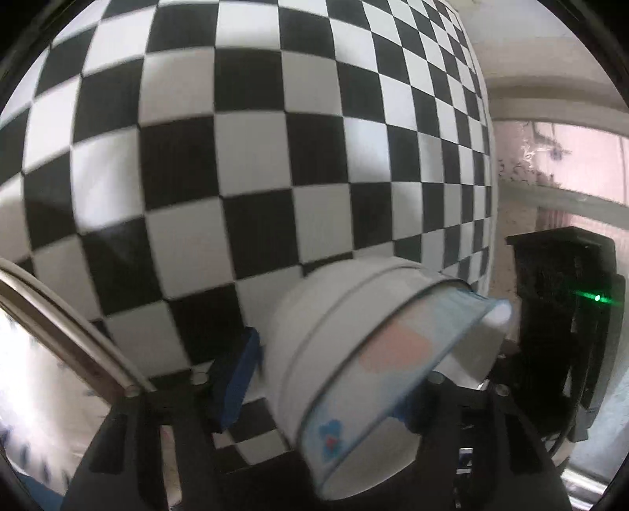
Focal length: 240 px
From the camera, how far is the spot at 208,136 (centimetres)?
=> Roughly 9.0 cm.
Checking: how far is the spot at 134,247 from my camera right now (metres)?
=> Maybe 0.087 m.
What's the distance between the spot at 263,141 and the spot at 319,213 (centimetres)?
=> My estimate is 5.0 cm.
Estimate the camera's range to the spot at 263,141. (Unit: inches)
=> About 4.1 in from the camera.
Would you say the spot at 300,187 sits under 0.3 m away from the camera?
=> yes
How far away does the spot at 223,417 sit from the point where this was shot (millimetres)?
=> Roughly 63 mm.
